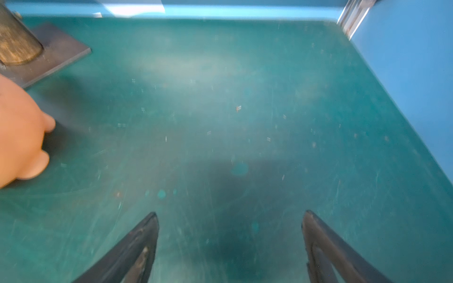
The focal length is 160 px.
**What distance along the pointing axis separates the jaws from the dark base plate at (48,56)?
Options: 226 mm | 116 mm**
226 mm

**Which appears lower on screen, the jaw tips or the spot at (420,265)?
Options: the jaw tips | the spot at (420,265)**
the spot at (420,265)

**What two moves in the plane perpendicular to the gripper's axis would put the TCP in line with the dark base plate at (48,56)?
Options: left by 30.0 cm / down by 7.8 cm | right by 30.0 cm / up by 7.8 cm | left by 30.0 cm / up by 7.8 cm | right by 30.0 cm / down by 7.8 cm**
left by 30.0 cm / up by 7.8 cm

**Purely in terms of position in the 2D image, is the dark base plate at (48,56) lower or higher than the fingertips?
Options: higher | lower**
higher

